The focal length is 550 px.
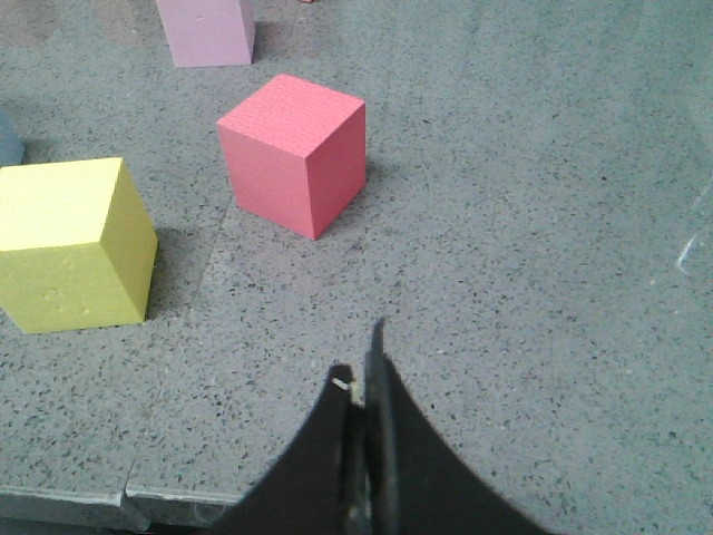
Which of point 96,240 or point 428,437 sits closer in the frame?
point 428,437

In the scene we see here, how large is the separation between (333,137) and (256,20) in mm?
281

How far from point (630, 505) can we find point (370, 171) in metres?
0.23

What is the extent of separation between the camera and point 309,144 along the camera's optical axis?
286 millimetres

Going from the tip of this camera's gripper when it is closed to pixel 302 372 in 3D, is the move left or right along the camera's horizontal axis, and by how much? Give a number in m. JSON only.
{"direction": "left", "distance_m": 0.027}

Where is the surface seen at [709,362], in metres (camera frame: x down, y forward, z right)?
(0.052, 0.265, 0.170)

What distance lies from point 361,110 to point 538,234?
0.414ft

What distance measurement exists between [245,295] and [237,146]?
82mm

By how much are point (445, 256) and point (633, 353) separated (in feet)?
0.35

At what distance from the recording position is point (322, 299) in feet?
0.97

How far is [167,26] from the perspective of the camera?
432 mm

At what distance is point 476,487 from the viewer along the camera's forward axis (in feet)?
0.23

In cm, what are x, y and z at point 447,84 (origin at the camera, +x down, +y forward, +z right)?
(-13.5, 43.7, 7.5)

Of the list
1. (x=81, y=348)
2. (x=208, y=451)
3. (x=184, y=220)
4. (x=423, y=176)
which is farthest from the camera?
(x=423, y=176)

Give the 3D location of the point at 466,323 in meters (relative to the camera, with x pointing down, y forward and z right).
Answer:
(0.036, 0.282, 0.058)

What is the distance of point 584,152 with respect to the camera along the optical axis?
1.229 ft

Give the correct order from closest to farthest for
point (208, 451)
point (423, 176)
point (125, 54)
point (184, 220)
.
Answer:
point (208, 451) < point (184, 220) < point (423, 176) < point (125, 54)

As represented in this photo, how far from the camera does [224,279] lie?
305 millimetres

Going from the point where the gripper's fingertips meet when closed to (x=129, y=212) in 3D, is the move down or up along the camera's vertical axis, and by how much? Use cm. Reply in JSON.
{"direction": "up", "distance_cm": 5.3}

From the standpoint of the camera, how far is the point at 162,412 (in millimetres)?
253

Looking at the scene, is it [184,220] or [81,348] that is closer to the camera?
[81,348]

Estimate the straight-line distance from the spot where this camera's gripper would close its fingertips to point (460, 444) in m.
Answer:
0.14

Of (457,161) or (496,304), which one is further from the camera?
(457,161)

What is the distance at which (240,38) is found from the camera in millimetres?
443

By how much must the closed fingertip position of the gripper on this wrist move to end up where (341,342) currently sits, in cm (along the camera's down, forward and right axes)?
(1.2, 15.9, -0.9)

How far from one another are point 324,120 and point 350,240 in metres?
0.07

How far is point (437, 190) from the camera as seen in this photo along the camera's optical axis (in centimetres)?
35.2
